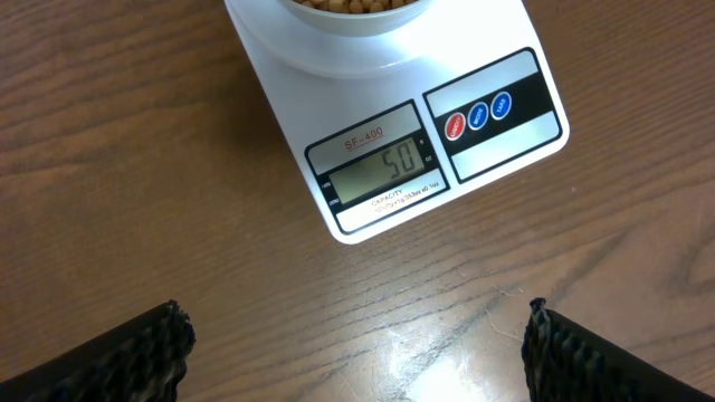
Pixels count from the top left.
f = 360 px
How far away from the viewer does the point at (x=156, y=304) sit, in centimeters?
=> Looks like 22.2 centimeters.
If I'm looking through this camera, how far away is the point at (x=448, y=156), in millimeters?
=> Approximately 206 millimeters.
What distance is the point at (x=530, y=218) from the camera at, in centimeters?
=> The depth is 22.4 centimeters.
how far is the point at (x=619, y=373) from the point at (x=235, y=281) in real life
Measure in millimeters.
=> Straight line: 201 millimeters.
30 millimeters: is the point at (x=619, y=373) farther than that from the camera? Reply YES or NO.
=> YES
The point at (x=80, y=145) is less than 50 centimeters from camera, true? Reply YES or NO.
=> YES
